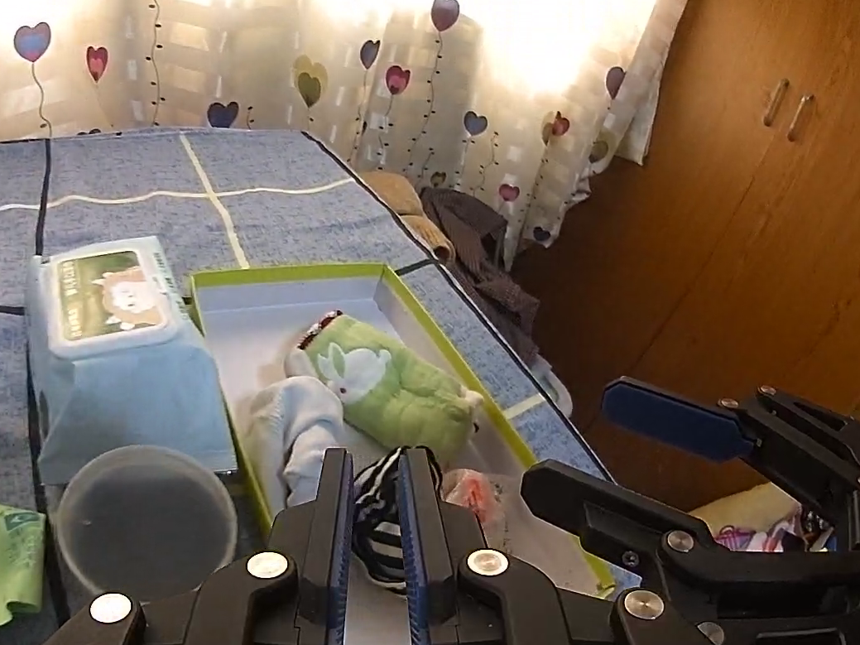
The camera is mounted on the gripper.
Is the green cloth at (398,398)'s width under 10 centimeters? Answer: Yep.
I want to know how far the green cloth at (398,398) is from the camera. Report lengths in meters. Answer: I'd say 0.291 meters.
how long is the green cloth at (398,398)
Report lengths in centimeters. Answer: 10.6 centimeters end to end.
